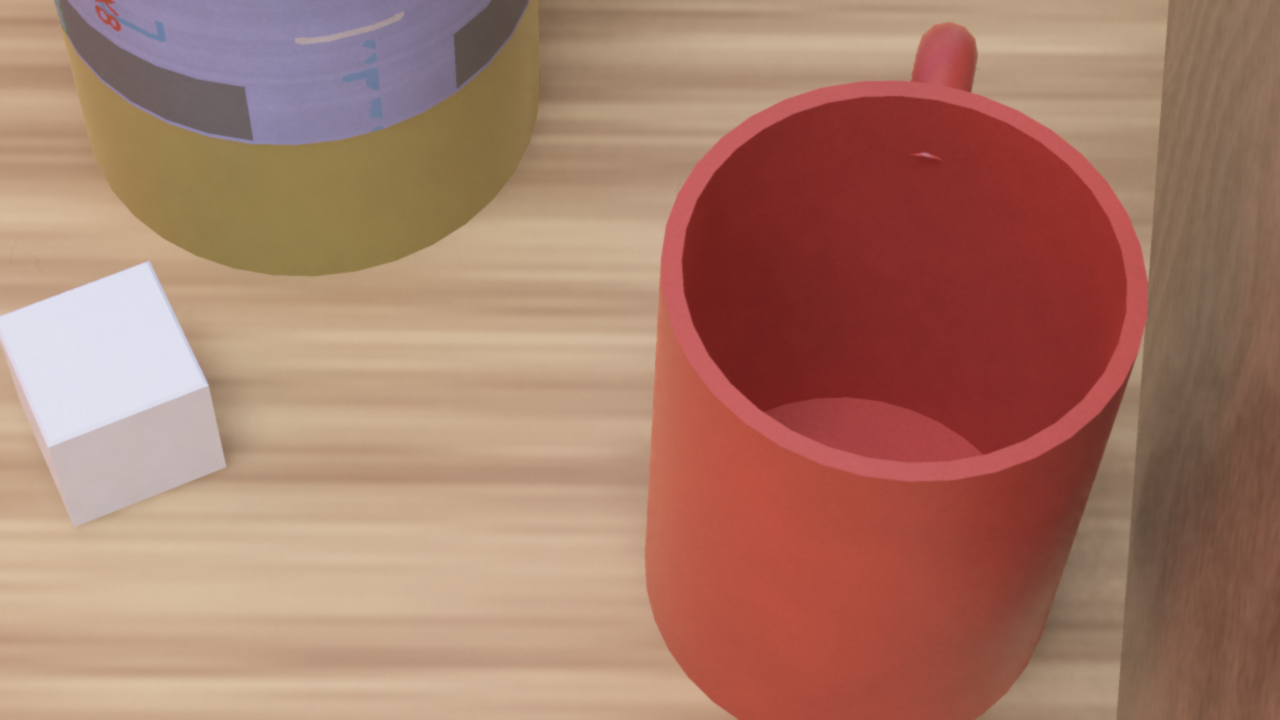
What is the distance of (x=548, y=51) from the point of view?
0.51 metres

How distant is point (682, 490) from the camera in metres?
0.39

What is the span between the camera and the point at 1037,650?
1.448ft

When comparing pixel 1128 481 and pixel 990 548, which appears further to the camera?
pixel 1128 481

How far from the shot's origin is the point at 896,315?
440 mm

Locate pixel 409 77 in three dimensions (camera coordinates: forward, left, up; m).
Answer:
(0.441, 0.039, 0.048)

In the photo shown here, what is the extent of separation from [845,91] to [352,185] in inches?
4.20

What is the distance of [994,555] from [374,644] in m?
0.12

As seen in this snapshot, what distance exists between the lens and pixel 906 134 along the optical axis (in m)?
0.40

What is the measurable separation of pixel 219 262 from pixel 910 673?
0.16 m

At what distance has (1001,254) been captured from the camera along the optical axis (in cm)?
41.3

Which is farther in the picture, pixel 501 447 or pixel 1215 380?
pixel 501 447

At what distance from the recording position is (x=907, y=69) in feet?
1.67

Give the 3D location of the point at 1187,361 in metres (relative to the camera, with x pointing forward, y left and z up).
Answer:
(0.416, -0.088, 0.000)

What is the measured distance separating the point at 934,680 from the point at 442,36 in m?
0.14

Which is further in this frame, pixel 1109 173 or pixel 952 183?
pixel 1109 173

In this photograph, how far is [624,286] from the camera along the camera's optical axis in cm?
48.0
